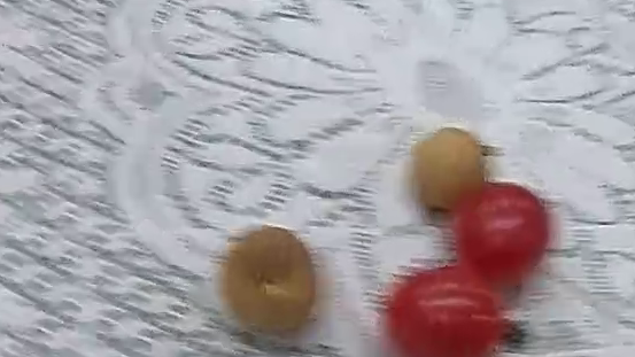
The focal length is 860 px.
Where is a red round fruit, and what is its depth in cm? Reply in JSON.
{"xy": [501, 223], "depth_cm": 24.3}
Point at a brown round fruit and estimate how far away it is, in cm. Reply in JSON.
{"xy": [265, 280], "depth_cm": 20.9}
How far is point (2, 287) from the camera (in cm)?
21.0
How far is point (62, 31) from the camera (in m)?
0.288
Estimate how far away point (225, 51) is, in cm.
30.3
